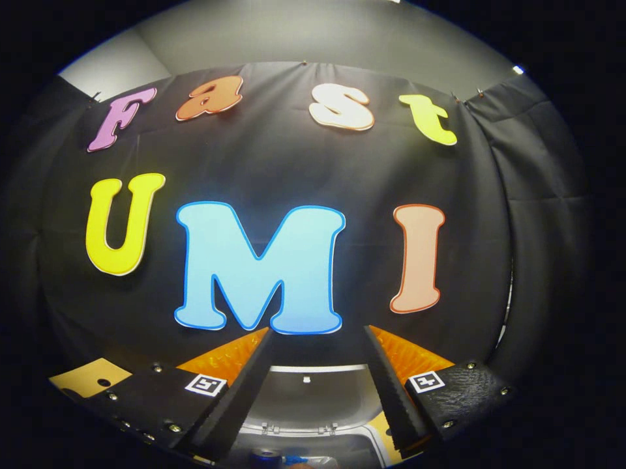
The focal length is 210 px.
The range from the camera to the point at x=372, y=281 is 0.389 meters.
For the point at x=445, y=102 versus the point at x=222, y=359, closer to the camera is the point at x=222, y=359.
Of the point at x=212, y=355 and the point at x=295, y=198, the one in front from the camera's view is the point at x=212, y=355.
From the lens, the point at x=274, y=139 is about 0.410 meters away.
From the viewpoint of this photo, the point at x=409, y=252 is 0.408 meters away.
